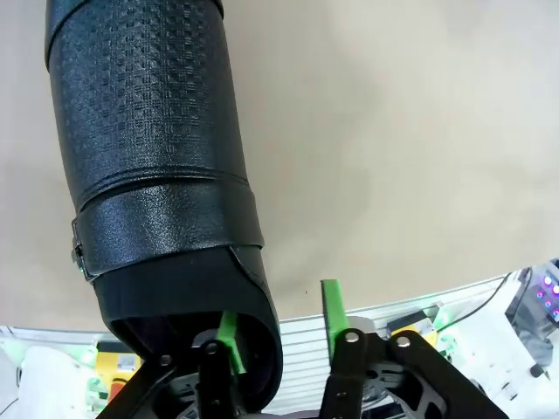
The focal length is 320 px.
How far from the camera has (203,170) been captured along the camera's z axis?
100 millimetres

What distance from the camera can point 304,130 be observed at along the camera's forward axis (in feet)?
0.560

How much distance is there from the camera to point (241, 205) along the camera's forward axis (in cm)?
11.1

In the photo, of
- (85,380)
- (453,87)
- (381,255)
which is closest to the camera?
(453,87)

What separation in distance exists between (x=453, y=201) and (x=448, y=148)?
0.046m

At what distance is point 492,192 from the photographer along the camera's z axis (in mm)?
222

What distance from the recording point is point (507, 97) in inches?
7.02

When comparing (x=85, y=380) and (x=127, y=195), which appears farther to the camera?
(x=85, y=380)

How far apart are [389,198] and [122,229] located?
16.9 centimetres

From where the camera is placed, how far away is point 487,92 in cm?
17.4

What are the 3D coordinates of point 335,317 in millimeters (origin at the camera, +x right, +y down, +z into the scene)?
(21, 39, 116)

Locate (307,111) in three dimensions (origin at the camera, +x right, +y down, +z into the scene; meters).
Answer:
(0.014, -0.056, 0.165)

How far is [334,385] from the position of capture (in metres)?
0.082

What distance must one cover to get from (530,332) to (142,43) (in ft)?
7.889

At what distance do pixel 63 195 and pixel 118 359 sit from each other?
0.352m

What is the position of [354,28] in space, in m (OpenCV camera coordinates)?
(0.038, -0.098, 0.144)

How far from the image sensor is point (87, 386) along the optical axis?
1.331ft

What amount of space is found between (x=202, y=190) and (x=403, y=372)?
0.089 meters

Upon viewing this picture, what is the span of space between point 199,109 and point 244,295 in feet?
0.210

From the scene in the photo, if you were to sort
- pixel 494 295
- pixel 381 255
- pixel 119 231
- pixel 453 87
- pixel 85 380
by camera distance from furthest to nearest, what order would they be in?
pixel 494 295 → pixel 85 380 → pixel 381 255 → pixel 453 87 → pixel 119 231

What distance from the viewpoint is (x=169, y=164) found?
94 mm

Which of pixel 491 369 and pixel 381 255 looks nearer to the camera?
pixel 381 255

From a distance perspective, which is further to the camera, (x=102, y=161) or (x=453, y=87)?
(x=453, y=87)
